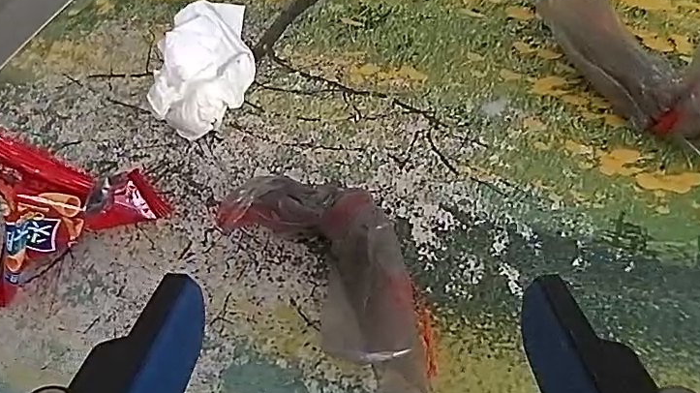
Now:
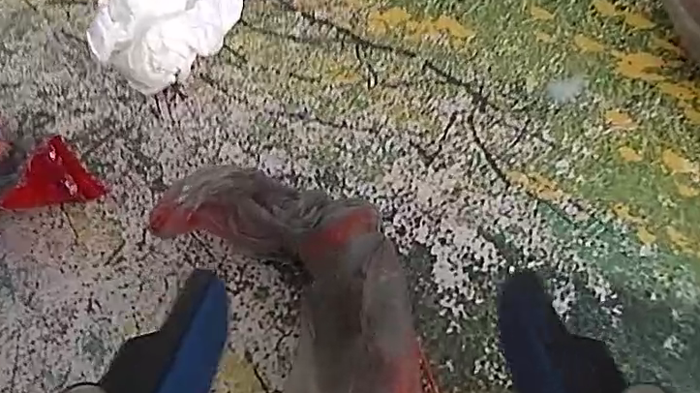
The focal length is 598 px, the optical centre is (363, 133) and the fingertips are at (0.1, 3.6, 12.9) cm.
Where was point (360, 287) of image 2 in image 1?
[365, 237]
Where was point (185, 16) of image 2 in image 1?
[218, 81]
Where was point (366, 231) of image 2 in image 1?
[367, 204]
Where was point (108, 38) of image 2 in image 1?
[165, 99]
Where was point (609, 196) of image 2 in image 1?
[528, 174]
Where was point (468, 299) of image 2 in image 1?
[436, 248]
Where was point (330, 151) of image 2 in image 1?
[333, 166]
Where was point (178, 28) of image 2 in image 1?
[215, 89]
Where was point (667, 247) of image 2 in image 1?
[571, 202]
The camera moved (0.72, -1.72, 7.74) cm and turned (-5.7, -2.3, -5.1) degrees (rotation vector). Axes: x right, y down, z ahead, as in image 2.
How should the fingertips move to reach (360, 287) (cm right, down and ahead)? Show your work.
Match in image 1: (365, 237)
Lens distortion: small
Corrected for the turn = (365, 237) rotated by (5.7, 2.3, 5.1) degrees = (382, 178)
Parallax in y = 178 - 287 = -109 px
Pixels from centre = 178 - 133 = 45 px
Depth = (focal length * move down - pixels from centre * move ahead) / parallax = (598 * (-1.72) - 45 * 7.74) / (-109) = (-1028.56 - 348.3) / (-109) = -1376.86 / (-109) = 12.6 cm
Right of the camera = (x - centre x) * depth / focal length = (360 - 363) * 12.6 / 598 = -0.1 cm
Down from the camera = (y - centre y) * depth / focal length = (287 - 133) * 12.6 / 598 = 3.2 cm
Offset = (right, down, depth) - fingertips = (-0.1, 3.2, 12.6) - (0.1, 3.6, 12.9) = (-0.2, -0.4, -0.3) cm
Between the fingers? yes
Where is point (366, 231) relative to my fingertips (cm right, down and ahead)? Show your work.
Match in image 1: (367, 204)
Lens distortion: small
Corrected for the turn = (367, 204) rotated by (5.7, 2.3, 5.1) degrees = (387, 145)
Parallax in y = 145 - 231 = -86 px
Pixels from centre = 145 - 133 = 12 px
Depth = (focal length * move down - pixels from centre * move ahead) / parallax = (598 * (-1.72) - 12 * 7.74) / (-86) = (-1028.56 - 92.88) / (-86) = -1121.44 / (-86) = 13.0 cm
Right of the camera = (x - centre x) * depth / focal length = (366 - 363) * 13.0 / 598 = 0.1 cm
Down from the camera = (y - centre y) * depth / focal length = (231 - 133) * 13.0 / 598 = 2.1 cm
Offset = (right, down, depth) - fingertips = (0.1, 2.1, 13.0) - (0.1, 3.6, 12.9) = (0.0, -1.5, 0.1) cm
Between the fingers? maybe
